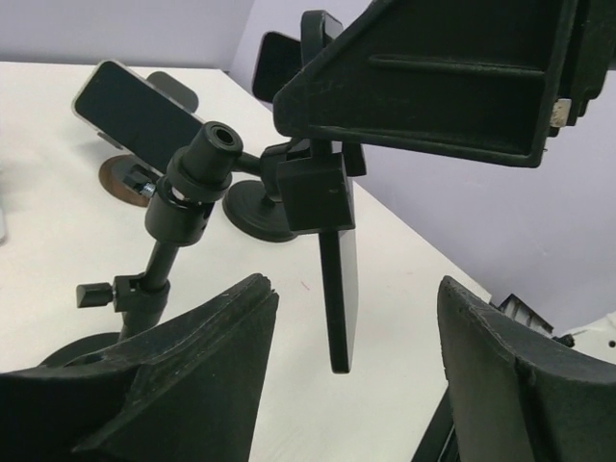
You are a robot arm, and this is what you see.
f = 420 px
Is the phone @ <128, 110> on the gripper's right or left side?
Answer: Left.
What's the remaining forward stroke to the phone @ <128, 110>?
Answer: Approx. 30.3 cm.
